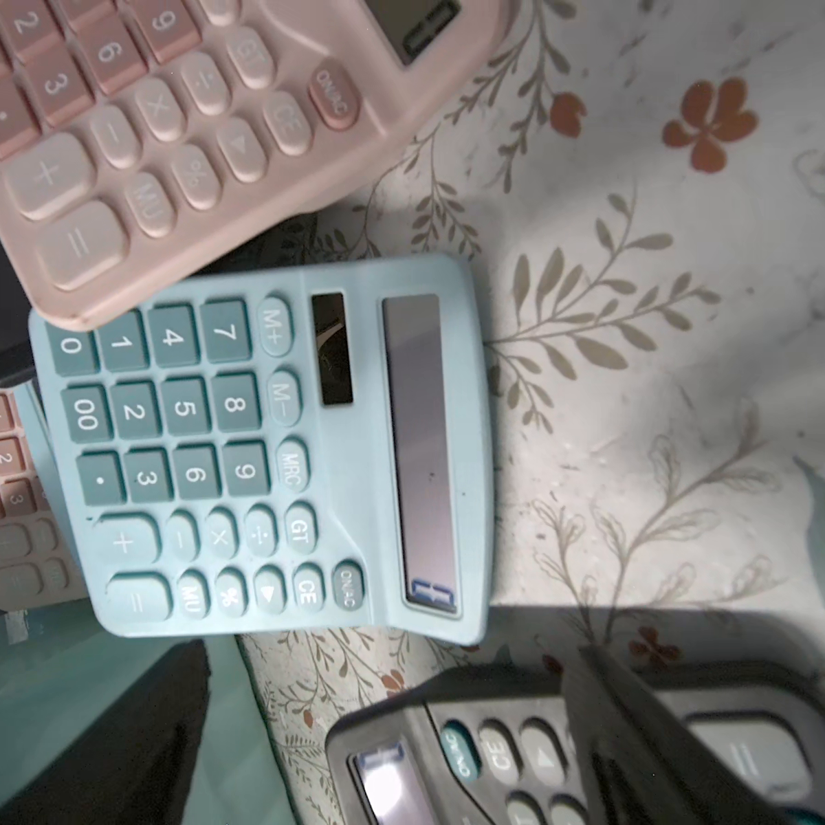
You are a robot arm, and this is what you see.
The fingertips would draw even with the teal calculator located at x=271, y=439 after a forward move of 70 millimetres.
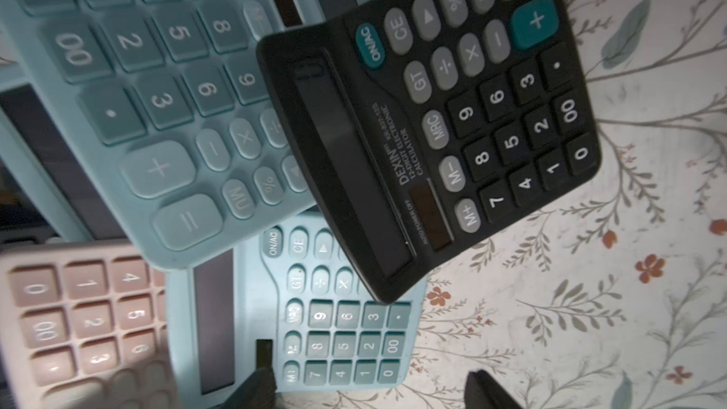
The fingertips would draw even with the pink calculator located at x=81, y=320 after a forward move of 41 millimetres.
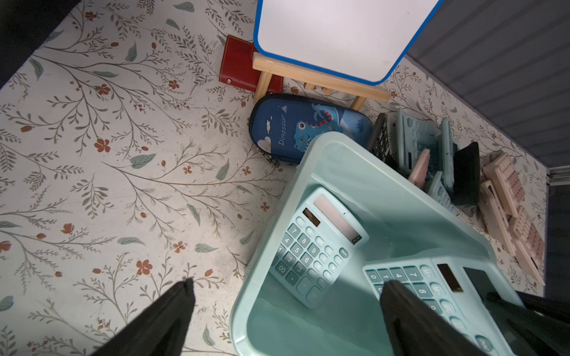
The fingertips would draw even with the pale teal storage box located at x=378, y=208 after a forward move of 184 millimetres.
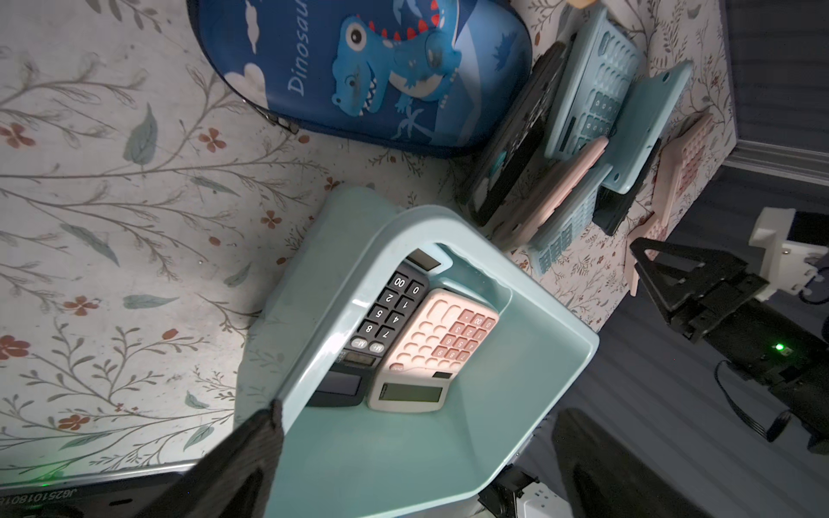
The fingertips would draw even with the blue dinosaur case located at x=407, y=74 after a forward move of 161 millimetres.
